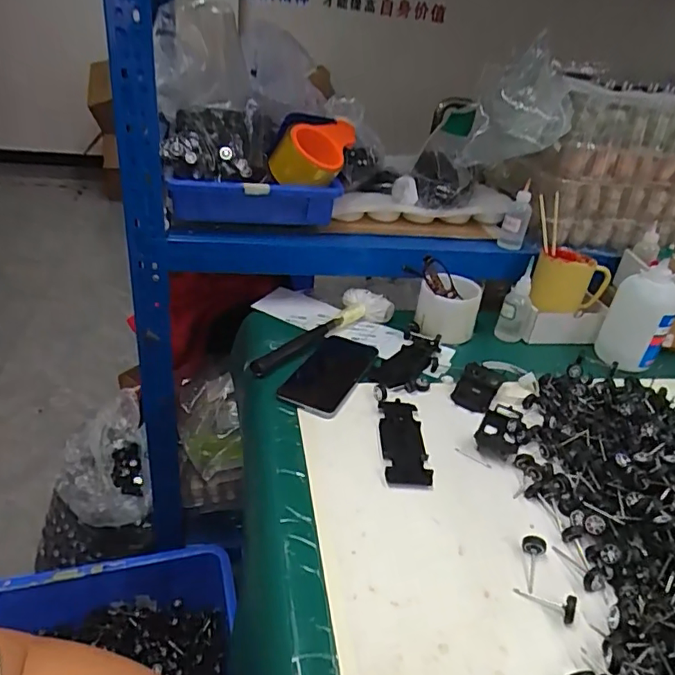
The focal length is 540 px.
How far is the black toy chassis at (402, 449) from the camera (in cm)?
58.0
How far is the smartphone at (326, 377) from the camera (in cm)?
68.0
